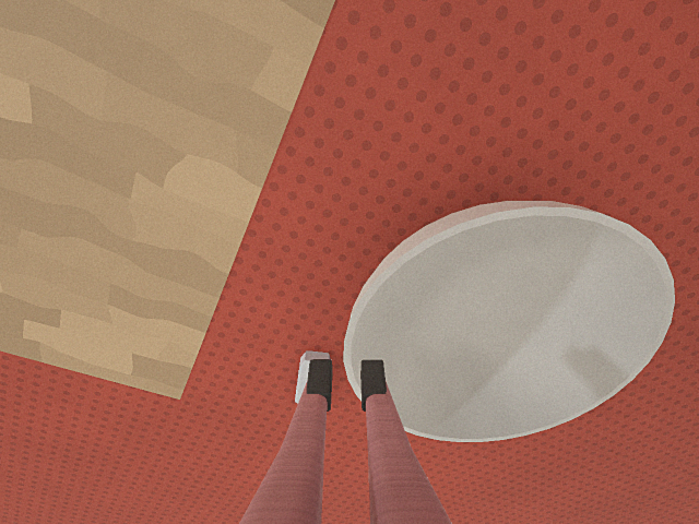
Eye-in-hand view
how far forward along the approach axis is the bowl located at 510,319 relative to the finger tips
Give it in inches.
Answer: 2.3 in
Is the gap between the fingertips and the spot at pixel 675,420 smaller than 20 in? Return a boolean.
Answer: True
teleop check: sideways distance from claw to the bowl located at 510,319? Give it in inches.
Answer: 3.4 in to the right
Please report the distance between the fingertips and the spot at pixel 465,366. Give it in inches.
Answer: 4.0 in
Compute the x-y correction (tool frame, no approach) needed to point the gripper at the spot at pixel 221,408. Give it in inches.
Answer: 3.3 in to the left and 4.3 in down
Robot self-check: advance 5 in in gripper direction; still short of the spot at pixel 221,408? Return a boolean.
Answer: False
